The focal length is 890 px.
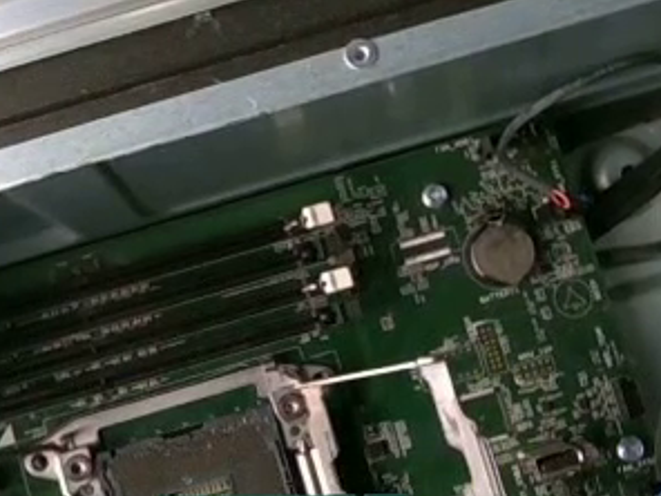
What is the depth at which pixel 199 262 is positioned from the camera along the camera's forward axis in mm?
283

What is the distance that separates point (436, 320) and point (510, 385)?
3.1 centimetres

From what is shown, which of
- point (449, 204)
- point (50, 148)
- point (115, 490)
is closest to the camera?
point (50, 148)

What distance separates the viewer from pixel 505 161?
292 mm

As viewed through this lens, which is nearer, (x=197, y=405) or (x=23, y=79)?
(x=23, y=79)

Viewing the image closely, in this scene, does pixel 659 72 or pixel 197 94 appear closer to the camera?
pixel 197 94

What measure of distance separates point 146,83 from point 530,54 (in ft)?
0.36

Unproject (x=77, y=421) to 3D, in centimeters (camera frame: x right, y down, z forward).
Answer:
(-8.1, 5.6, 27.5)

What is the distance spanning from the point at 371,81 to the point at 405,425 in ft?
0.55

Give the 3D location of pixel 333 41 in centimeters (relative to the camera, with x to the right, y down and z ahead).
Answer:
(0.0, -3.3, 14.1)

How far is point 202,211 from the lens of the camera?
0.28 metres

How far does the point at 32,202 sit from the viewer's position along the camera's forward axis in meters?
0.21

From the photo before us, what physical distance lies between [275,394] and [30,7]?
0.16 m

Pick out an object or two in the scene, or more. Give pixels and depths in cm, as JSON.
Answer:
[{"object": "round coin battery", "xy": [501, 246], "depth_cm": 28.8}]

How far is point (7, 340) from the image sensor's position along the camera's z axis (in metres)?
0.28

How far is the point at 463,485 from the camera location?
0.29m

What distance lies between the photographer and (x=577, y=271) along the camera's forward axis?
29.5cm

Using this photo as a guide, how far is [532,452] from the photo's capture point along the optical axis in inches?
11.36
